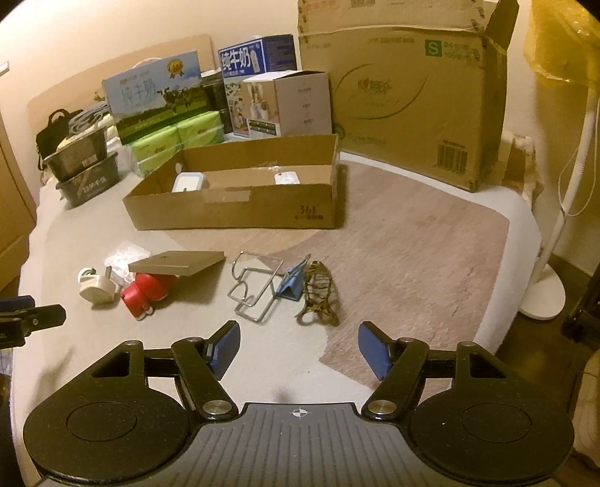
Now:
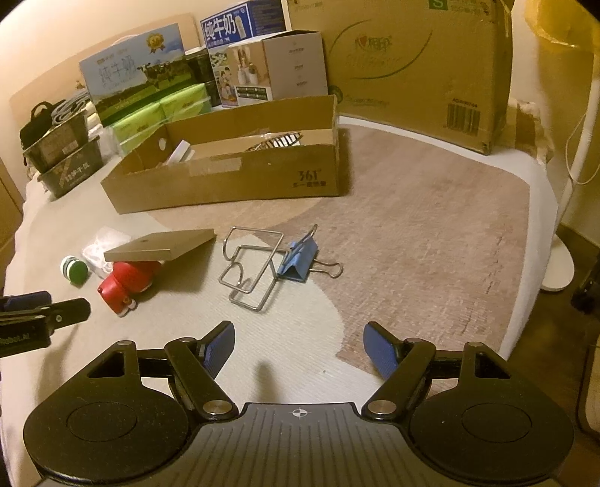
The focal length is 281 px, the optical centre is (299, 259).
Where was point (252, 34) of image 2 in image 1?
[265, 69]
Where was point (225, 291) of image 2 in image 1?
[232, 304]
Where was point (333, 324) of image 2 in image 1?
[319, 335]
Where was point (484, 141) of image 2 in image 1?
[470, 180]
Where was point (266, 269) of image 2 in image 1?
[267, 289]
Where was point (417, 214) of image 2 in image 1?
[400, 247]
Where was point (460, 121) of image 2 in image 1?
[449, 161]
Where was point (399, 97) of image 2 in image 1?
[396, 137]
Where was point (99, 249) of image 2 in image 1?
[121, 261]
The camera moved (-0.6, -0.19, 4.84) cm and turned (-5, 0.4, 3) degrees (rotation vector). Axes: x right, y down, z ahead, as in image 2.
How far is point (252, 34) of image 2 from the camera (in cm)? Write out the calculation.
Same point in image 1: (265, 69)
Lens distortion: too large to triangulate
Estimated depth ≈ 42.8 cm
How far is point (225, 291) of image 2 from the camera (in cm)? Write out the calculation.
Same point in image 1: (232, 304)
Lens distortion: small
Without the rotation = (232, 304) rotated by (5, -0.4, -3) degrees = (232, 283)
Parallax in y = 283 − 291 = -8 px, too small to triangulate
Estimated depth ≈ 23.5 cm
